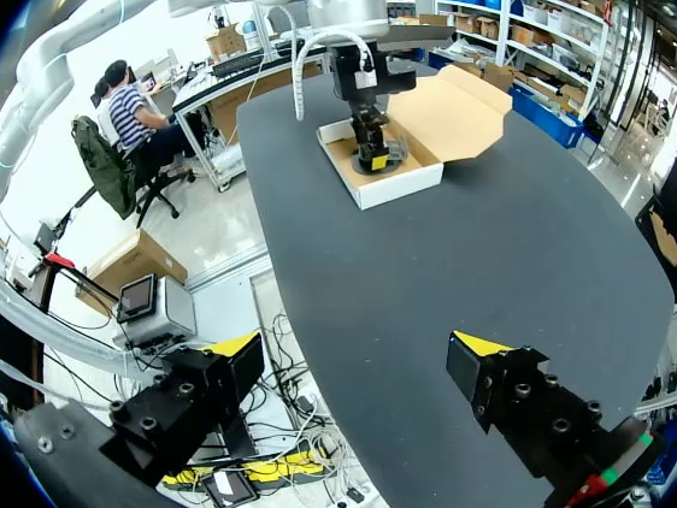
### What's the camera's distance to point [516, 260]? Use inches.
~11.0 in

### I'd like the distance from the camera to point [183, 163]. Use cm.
~181.3 cm

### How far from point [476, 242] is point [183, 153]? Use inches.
~87.2 in

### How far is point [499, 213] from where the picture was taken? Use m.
~0.323 m

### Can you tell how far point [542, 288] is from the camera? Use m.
~0.252 m

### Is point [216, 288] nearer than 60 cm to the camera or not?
no

